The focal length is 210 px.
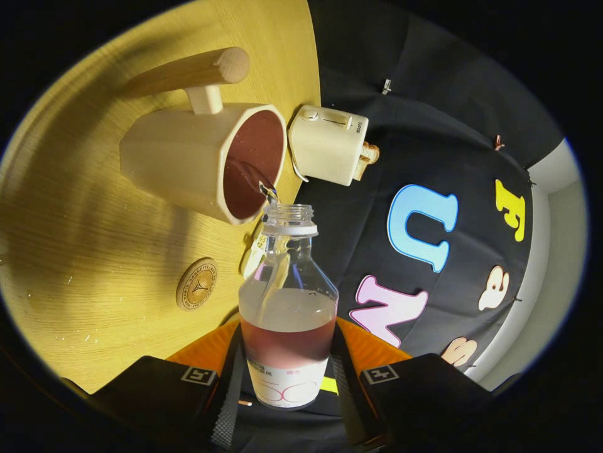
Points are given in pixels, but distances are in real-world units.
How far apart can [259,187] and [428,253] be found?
2.309ft

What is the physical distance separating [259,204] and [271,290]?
70 mm

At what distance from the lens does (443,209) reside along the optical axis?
2.132 ft

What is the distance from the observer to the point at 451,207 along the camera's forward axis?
0.65 meters

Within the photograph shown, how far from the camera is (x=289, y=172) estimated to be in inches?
20.55

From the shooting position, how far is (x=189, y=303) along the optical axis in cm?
24.1

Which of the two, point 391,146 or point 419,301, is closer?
point 419,301

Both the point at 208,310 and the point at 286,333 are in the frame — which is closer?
the point at 286,333

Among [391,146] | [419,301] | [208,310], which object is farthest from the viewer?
[391,146]

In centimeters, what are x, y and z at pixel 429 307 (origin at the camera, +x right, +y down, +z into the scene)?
(48.5, 33.9, 60.3)

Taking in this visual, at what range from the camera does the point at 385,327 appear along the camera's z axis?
607mm

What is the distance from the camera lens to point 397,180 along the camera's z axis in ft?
2.23

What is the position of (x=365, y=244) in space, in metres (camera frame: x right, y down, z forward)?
(0.212, 0.066, 0.653)

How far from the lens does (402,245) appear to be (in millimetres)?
643

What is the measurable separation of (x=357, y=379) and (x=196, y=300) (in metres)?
0.27

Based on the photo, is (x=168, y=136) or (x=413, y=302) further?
(x=413, y=302)

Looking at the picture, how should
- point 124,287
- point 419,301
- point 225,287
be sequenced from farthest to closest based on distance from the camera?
point 419,301 > point 225,287 > point 124,287

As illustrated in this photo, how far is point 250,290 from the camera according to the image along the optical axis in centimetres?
10.3

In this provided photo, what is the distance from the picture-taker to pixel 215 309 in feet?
1.07

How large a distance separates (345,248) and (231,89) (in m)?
0.59

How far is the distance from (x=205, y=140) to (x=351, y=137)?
36.3 centimetres

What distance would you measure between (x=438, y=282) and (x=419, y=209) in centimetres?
32.0

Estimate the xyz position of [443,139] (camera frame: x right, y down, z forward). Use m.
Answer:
(0.653, -0.462, 0.691)
